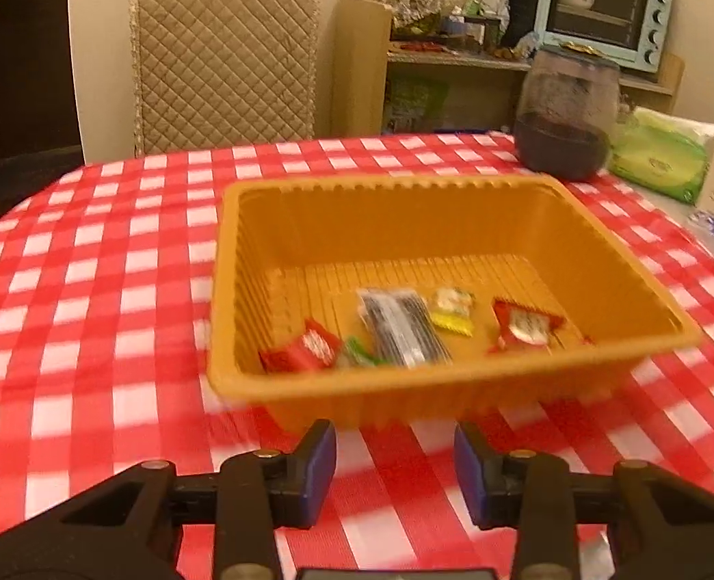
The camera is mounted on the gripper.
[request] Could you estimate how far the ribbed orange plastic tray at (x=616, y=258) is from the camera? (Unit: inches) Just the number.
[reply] 12.6
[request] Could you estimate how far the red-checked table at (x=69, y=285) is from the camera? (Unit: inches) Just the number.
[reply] 14.3
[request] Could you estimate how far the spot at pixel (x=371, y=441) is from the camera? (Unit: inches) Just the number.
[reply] 10.4
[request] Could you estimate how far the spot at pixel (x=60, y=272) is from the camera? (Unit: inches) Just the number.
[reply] 15.0
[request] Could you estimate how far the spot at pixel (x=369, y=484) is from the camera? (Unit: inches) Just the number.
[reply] 9.6
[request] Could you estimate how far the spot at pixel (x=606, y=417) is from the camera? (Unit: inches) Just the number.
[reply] 11.1
